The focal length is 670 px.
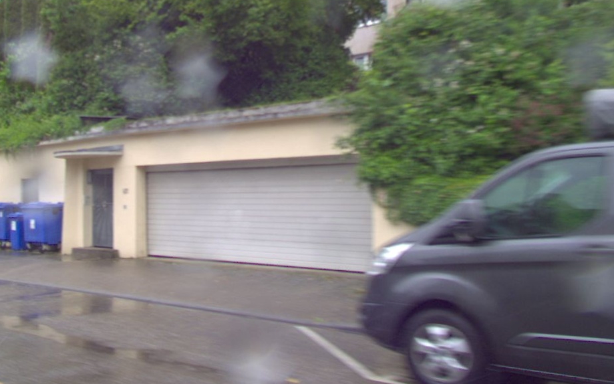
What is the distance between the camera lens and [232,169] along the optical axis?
45.4 ft

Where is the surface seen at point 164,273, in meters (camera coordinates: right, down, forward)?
(-3.20, 1.79, 14.64)

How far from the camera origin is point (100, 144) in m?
15.9

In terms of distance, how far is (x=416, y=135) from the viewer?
10.1m

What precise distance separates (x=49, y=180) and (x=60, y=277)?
15.0ft

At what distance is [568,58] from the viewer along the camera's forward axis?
10713 millimetres

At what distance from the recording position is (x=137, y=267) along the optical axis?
1558cm

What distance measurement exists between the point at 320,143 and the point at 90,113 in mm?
9143

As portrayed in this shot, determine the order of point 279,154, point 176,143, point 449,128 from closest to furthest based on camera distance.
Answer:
point 449,128
point 279,154
point 176,143

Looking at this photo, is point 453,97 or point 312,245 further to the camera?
point 312,245

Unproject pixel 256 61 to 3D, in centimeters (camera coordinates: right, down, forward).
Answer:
(-168, -418, 2203)

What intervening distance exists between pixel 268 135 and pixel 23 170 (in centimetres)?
942

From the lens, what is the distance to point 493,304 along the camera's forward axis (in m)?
5.22

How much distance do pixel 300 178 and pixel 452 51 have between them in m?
3.85

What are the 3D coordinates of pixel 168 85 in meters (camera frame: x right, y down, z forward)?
(-4.03, -3.01, 19.03)

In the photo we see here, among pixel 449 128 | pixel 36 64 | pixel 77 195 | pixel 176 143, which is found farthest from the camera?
pixel 36 64

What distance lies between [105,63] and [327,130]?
921 cm

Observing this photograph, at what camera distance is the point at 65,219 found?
54.5 feet

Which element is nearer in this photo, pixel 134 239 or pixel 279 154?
pixel 279 154

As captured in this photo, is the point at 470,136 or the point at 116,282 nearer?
the point at 470,136

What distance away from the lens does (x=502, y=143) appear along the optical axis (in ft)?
33.3

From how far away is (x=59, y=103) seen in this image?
19375 millimetres

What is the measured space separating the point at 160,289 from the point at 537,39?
7677 millimetres
